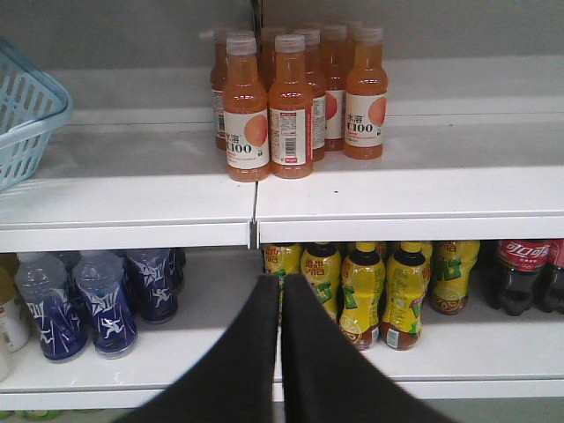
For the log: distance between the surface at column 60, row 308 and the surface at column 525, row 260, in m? 0.762 meters
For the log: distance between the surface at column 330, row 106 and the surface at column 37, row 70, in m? 0.448 meters
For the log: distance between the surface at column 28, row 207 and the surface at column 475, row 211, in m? 0.580 meters
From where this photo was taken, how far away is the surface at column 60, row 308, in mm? 696 millimeters
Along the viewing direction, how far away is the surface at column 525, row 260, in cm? 73.3 centimeters
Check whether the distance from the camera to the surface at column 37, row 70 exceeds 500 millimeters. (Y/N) Y
